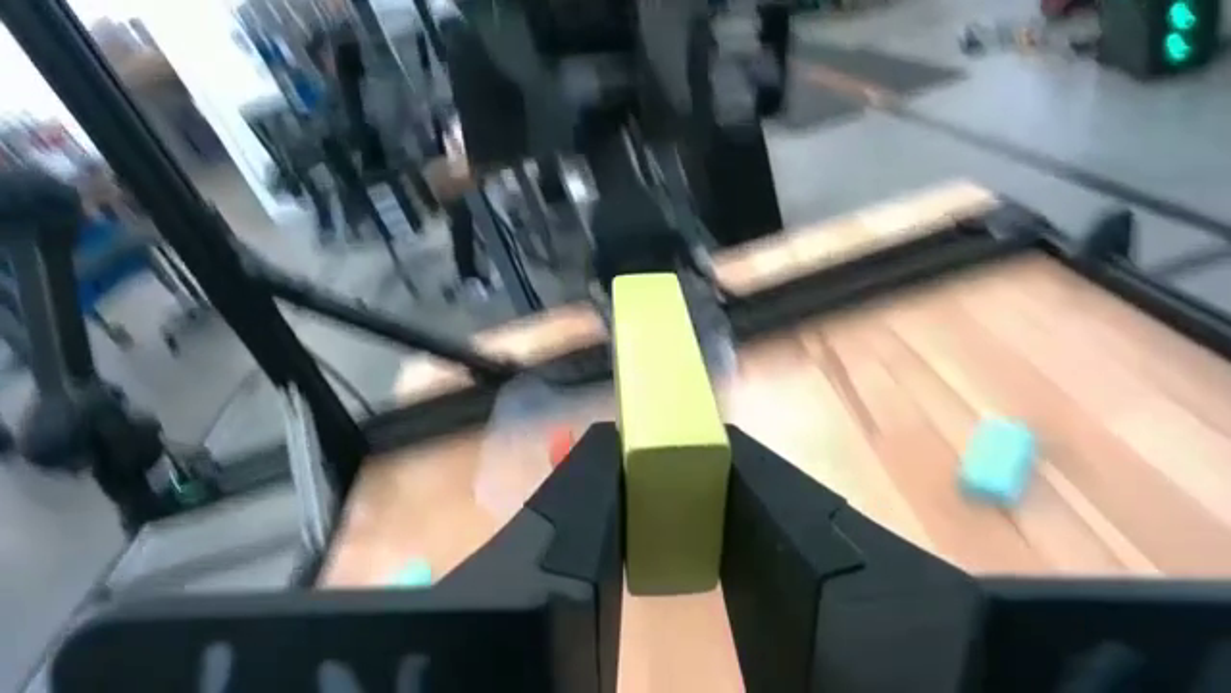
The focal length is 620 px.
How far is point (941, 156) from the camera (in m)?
2.794
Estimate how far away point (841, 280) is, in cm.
62.9
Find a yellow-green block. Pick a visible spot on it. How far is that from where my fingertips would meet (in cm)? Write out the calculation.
Where the fingertips would meet: pixel (673, 447), depth ≈ 10.9 cm
Yellow-green block: pixel (670, 443), depth ≈ 8.4 cm
Forward = object depth - fingertip depth = 8.4 - 10.9 = -2.5 cm
Right of the fingertips ≈ -0.3 cm
Down from the fingertips ≈ -0.5 cm
Distance = √(forward² + right² + down²) = √((-2.5)² + (-0.3)² + (-0.5)²) = 2.6 cm
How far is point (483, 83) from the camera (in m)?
0.245
